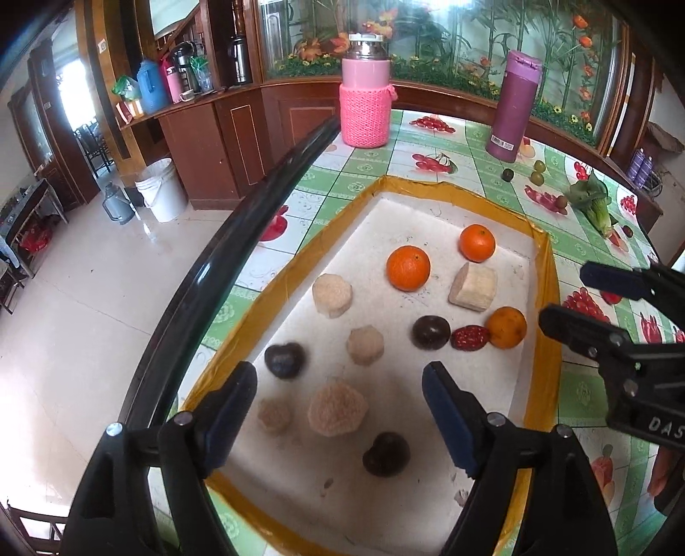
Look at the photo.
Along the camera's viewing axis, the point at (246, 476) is 0.13 metres out.
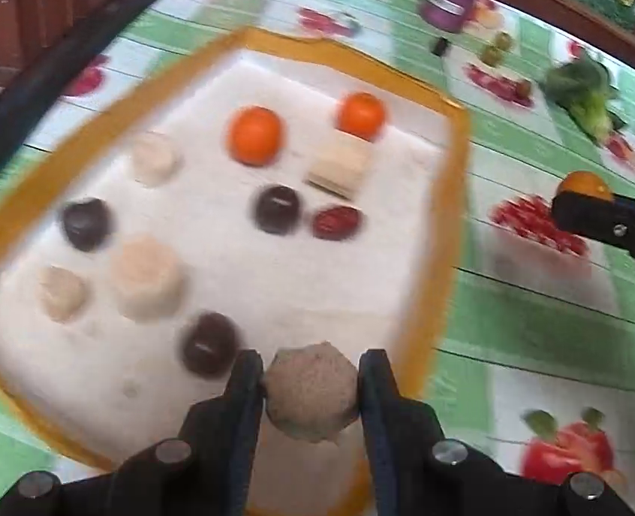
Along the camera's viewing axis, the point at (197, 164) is 0.26 metres out.
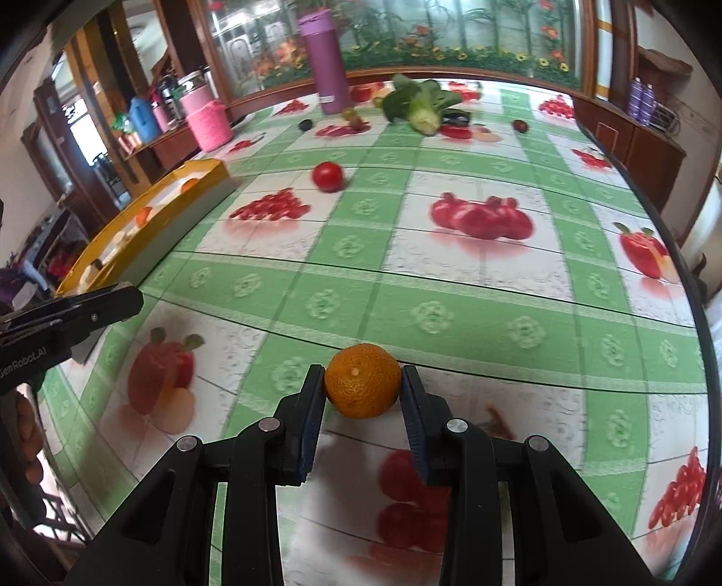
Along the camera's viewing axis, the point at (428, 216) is 0.21 metres out.
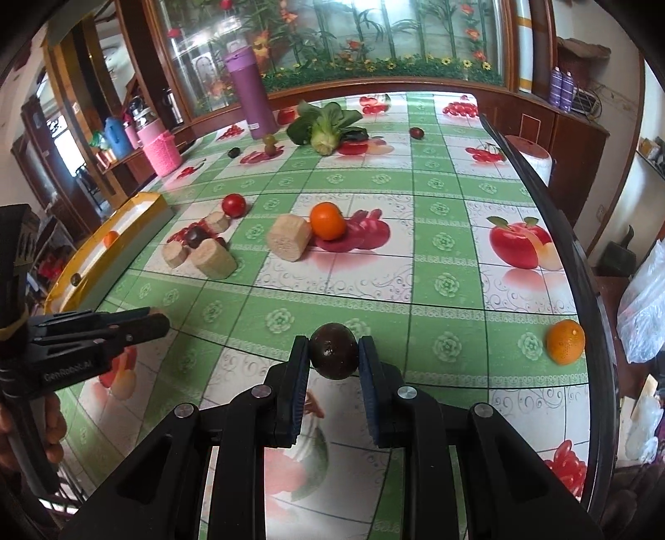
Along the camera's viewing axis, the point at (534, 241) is 0.19 metres out.
